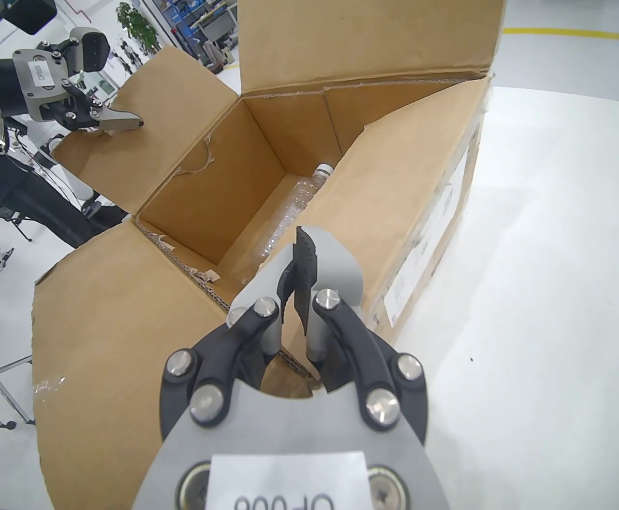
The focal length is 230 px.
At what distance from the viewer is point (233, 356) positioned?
0.240 ft

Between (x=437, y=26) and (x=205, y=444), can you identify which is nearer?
(x=205, y=444)

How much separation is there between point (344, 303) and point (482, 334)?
206mm

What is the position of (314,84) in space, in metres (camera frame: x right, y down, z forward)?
(0.009, -0.181, 0.262)

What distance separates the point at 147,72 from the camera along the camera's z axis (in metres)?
0.311

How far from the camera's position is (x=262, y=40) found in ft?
0.944

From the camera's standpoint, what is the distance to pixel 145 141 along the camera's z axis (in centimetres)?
30.8

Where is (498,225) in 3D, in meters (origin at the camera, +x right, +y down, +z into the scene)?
(0.216, -0.019, 0.252)

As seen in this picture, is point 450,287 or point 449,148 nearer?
point 449,148

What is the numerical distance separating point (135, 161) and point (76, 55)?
0.480 feet

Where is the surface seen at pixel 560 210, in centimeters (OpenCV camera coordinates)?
(27.5, -3.4, 23.1)

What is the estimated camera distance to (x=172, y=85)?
0.319m

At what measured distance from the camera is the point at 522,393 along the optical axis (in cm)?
17.5

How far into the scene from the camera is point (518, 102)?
12.61 inches

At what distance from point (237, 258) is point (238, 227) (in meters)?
0.057

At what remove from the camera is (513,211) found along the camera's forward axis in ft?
0.828

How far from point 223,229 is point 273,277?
324 millimetres

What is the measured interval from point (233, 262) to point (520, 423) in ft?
1.283

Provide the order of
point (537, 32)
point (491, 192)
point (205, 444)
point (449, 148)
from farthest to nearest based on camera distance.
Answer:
point (537, 32) > point (491, 192) > point (449, 148) > point (205, 444)

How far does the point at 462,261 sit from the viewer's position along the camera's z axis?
0.250 metres

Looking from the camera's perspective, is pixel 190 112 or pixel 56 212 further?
pixel 56 212

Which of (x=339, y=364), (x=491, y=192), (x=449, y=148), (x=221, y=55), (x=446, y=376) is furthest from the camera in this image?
(x=221, y=55)

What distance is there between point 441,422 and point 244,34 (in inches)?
19.61
